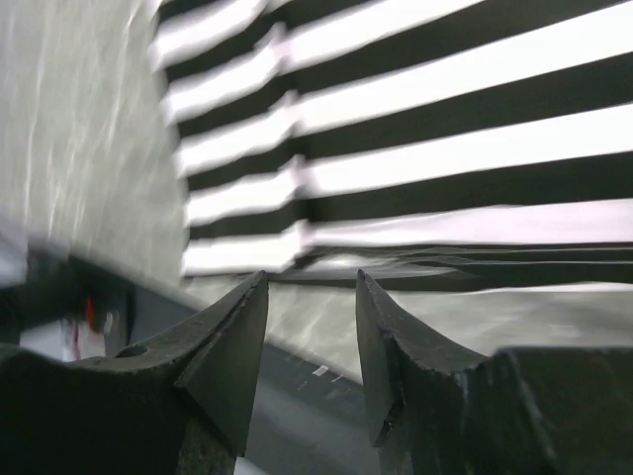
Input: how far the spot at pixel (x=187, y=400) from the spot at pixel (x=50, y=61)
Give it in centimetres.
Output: 44.8 centimetres.
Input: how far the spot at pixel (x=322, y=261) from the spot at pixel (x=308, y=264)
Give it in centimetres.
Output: 1.2 centimetres.
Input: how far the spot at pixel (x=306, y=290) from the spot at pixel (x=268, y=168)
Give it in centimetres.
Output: 8.5 centimetres.
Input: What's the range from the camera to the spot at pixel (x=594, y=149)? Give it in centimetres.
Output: 16.2 centimetres.
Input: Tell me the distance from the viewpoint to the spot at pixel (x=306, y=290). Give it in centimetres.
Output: 26.1 centimetres.
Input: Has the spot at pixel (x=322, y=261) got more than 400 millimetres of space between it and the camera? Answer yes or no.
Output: No.
